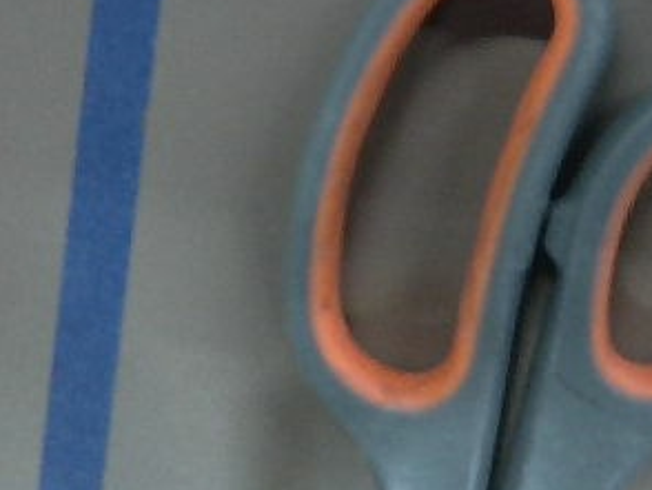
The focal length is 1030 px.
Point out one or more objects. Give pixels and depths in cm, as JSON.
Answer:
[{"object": "scissors", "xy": [573, 389], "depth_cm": 14.0}]

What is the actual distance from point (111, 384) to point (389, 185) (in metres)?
0.05

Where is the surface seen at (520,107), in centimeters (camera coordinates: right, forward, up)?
(2.7, 14.0, 1.9)

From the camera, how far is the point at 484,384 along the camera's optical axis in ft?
0.47

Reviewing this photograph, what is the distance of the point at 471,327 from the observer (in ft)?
0.47

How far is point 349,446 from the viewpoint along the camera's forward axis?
157 mm

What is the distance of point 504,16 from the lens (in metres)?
0.14

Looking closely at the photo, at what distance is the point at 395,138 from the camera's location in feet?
0.48

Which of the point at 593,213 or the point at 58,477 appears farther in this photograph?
the point at 58,477

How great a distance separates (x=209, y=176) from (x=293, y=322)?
25mm

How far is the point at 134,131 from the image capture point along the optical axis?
0.15 meters

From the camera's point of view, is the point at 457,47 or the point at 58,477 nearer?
the point at 457,47

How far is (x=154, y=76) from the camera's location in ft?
0.49

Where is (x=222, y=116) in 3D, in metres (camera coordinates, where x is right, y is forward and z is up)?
(-0.015, 0.150, 0.019)

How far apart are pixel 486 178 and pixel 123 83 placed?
5.4 centimetres

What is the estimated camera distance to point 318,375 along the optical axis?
0.15 meters
